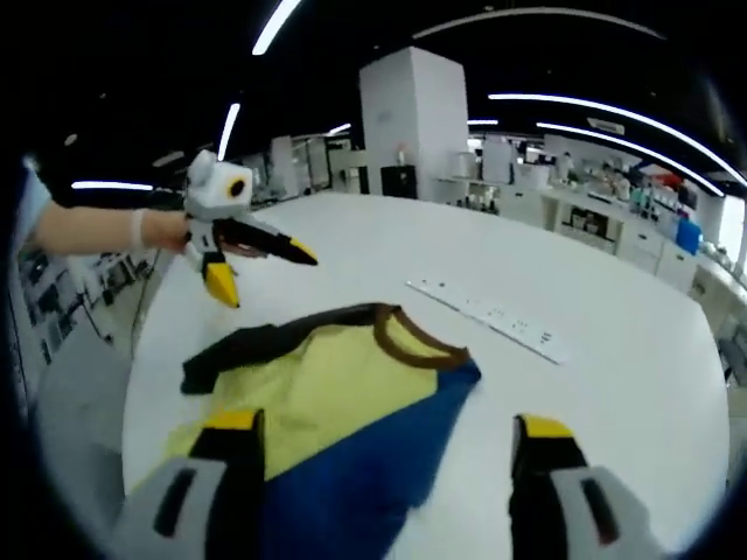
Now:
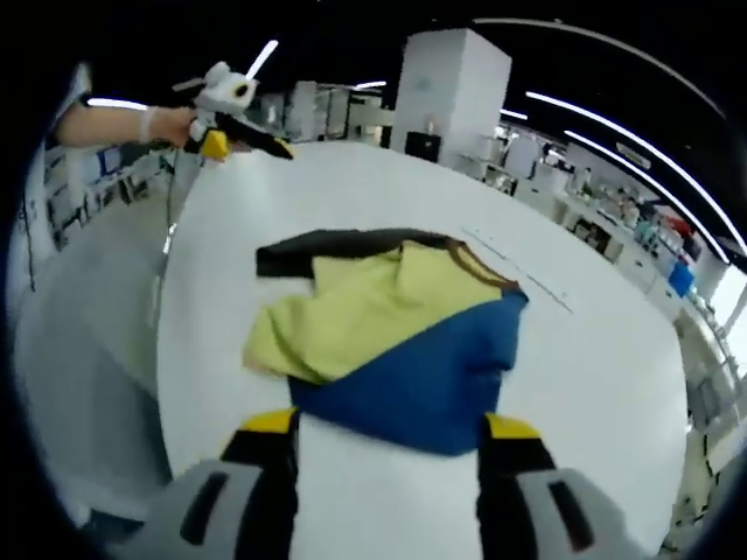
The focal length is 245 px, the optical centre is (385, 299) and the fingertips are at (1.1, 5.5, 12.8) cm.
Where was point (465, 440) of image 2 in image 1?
out of view
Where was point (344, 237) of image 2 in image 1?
[255, 339]
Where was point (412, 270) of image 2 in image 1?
[313, 370]
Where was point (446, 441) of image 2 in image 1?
out of view
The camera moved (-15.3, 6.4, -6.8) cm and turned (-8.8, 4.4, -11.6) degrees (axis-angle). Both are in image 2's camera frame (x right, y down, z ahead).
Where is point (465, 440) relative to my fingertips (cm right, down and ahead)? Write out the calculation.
In image 1: out of view, so can't triangulate
Depth by eye ≈ 17.2 cm
Right of the camera ≈ 6.6 cm
Down from the camera ≈ 11.7 cm
From the fingertips = (right, down, depth) - fingertips = (6.6, 11.7, 17.2) - (1.1, 5.5, 12.8) = (5.5, 6.2, 4.4) cm
Is that point where the fingertips would close? no
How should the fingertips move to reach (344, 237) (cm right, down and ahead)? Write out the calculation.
In image 1: (255, 339)
Lens distortion: too large to triangulate
Depth by eye ≈ 34.0 cm
Right of the camera ≈ -5.8 cm
Down from the camera ≈ -8.9 cm
From the fingertips = (right, down, depth) - fingertips = (-5.8, -8.9, 34.0) - (1.1, 5.5, 12.8) = (-6.9, -14.4, 21.2) cm
Is that point where the fingertips would close? no
